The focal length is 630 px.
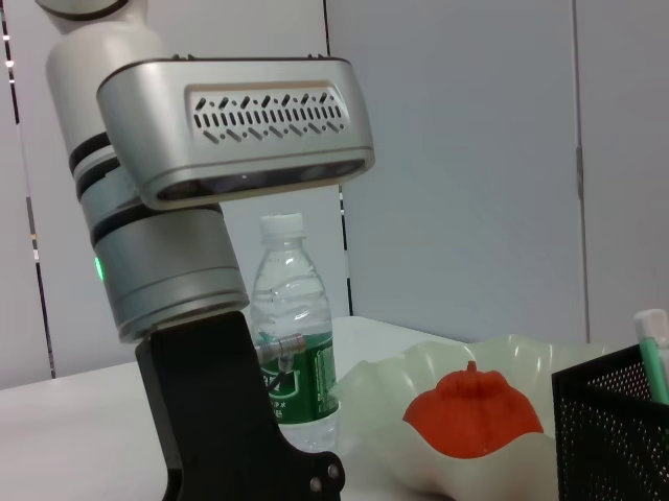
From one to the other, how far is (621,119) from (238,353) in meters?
0.439

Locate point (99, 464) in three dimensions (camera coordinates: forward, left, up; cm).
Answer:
(48.5, 18.4, -16.2)

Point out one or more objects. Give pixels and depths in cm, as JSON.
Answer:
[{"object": "bottle", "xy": [293, 330], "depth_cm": 45.5}, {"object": "orange", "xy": [470, 411], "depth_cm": 38.8}]

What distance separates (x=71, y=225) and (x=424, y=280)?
1.425 feet

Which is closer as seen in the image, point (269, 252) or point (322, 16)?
point (269, 252)

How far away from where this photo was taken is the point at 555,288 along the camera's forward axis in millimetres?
631

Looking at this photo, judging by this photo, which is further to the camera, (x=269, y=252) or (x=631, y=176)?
(x=631, y=176)

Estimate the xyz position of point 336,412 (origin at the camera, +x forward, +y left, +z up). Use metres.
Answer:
(0.476, 0.004, -0.121)

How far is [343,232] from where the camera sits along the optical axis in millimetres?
937

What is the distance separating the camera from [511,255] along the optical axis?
2.207ft

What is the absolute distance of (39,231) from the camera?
2.449 ft

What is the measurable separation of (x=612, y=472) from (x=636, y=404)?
0.032 metres

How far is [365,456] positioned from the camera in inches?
18.08

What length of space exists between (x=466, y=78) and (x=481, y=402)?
0.416 m

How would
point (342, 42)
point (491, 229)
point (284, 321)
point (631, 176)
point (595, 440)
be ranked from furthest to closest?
point (342, 42) → point (491, 229) → point (631, 176) → point (284, 321) → point (595, 440)

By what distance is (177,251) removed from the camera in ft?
0.737

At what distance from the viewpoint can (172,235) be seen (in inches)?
8.87

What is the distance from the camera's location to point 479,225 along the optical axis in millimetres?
707
